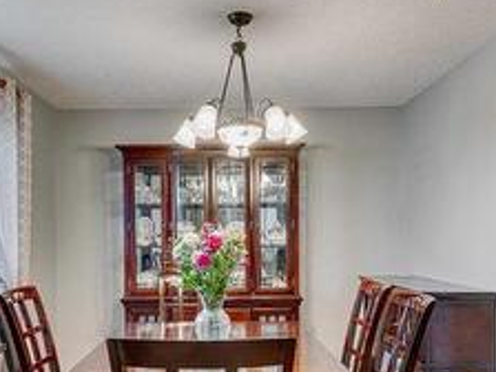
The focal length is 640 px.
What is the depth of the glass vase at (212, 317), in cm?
277.7
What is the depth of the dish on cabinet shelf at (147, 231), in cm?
490.2
